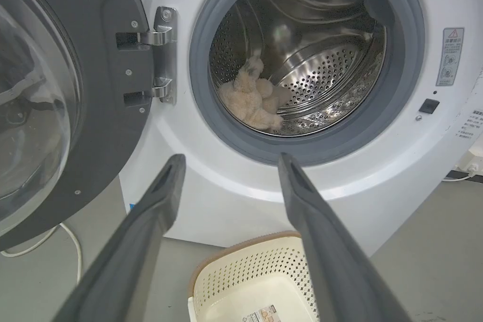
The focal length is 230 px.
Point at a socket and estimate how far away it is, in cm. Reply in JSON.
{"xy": [474, 157], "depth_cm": 94.9}
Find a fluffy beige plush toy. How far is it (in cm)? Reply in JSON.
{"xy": [244, 94], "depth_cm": 49.7}
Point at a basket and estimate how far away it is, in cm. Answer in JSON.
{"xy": [250, 285], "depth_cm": 54.5}
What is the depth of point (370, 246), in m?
0.529
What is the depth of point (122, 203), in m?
0.670
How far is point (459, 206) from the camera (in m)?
0.888
